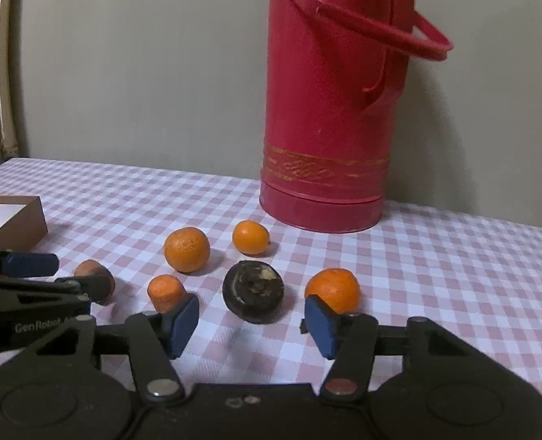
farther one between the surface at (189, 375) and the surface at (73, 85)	The surface at (73, 85).
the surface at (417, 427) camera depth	4.1 centimeters.
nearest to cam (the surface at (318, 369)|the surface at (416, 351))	The surface at (416, 351).
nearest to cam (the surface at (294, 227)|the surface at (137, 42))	The surface at (294, 227).
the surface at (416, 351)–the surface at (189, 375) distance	13.4 centimeters.
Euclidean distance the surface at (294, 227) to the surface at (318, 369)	17.5 centimeters.
